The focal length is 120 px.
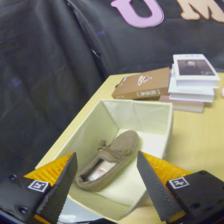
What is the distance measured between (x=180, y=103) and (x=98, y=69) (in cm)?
78.3

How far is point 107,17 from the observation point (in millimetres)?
614

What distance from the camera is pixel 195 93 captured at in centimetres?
33.5

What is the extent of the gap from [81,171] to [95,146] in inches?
3.74

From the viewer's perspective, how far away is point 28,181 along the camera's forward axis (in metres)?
0.062

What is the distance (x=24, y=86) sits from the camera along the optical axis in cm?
53.2

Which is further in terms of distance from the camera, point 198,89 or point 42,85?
point 42,85

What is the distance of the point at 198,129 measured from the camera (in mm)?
321

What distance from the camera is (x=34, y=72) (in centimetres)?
56.1

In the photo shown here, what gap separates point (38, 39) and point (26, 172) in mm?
965

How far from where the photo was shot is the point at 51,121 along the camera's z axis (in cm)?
67.7

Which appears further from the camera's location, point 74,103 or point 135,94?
point 74,103

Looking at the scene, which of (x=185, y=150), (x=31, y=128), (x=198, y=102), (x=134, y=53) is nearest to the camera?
(x=185, y=150)

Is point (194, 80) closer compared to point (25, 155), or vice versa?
point (194, 80)

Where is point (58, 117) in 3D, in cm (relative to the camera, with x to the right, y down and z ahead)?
(-33.4, 4.5, 71.2)

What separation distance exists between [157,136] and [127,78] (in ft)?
1.388

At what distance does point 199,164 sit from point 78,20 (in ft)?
3.915

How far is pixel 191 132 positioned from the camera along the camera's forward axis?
1.070 ft

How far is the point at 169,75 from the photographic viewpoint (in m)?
0.459

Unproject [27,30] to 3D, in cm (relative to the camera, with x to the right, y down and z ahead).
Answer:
(-51.7, -57.3, 43.9)

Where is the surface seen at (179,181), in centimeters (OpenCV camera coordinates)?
(5.1, 6.1, 6.8)

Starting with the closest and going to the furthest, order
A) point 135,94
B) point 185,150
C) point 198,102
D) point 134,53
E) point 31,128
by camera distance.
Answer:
point 185,150 < point 198,102 < point 135,94 < point 31,128 < point 134,53

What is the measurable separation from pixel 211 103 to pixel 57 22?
1.063 meters
